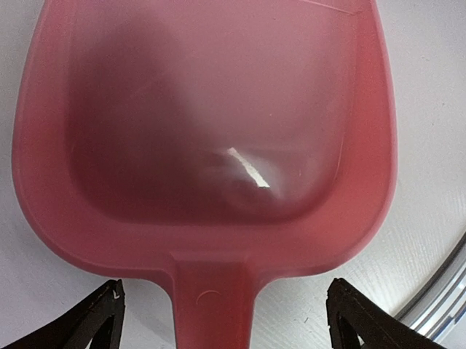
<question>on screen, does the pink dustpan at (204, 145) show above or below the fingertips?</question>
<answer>Above</answer>
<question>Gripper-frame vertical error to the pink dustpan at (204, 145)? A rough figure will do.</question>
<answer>Up by 5 centimeters</answer>
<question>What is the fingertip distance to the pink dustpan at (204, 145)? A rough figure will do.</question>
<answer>About 6 centimeters</answer>
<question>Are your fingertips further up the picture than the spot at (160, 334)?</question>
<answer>Yes</answer>
